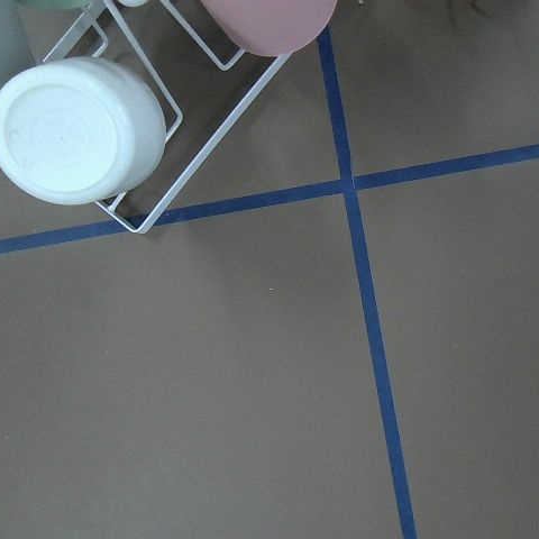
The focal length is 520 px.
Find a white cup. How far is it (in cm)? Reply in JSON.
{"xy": [75, 126], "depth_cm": 21.9}
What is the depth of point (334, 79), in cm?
37.2
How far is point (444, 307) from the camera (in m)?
0.371
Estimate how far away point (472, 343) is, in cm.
37.0
